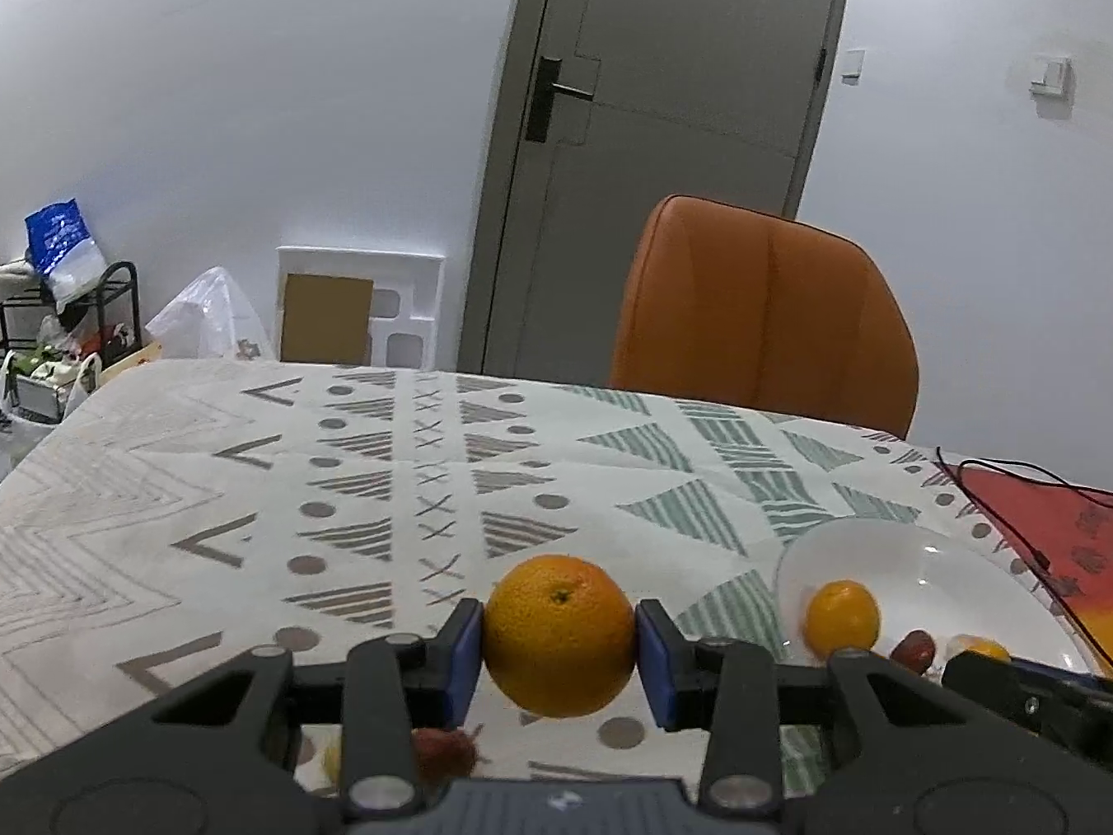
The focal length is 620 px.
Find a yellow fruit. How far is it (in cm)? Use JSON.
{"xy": [558, 626], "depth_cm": 12.7}
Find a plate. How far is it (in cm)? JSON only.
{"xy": [923, 578], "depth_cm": 31.2}
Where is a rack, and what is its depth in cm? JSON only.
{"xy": [118, 280], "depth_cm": 136.8}
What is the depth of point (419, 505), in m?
0.318
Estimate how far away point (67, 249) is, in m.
1.195
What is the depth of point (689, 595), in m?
0.295
